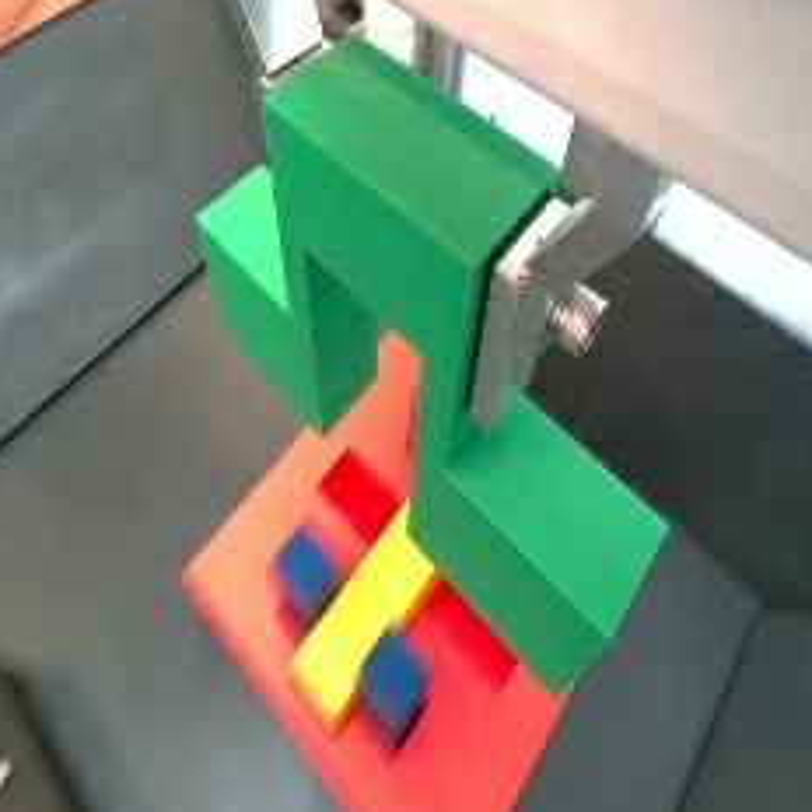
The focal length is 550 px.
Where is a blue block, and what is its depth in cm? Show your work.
Position in the image: (393, 680)
Edge pixels: (365, 669), (422, 703)
Size in the image = sqrt((422 - 365)^2 + (703 - 669)^2) = 66 px
Real size: about 3.4 cm
Distance from the camera = focal length * real size / size in the image = 550 * 3.4 / 66 = 28.3 cm
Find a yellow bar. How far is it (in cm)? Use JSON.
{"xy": [393, 579], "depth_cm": 34.4}
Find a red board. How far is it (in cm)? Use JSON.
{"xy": [484, 726], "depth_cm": 33.3}
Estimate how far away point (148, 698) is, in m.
0.39
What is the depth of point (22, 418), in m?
0.49
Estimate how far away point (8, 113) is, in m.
0.48
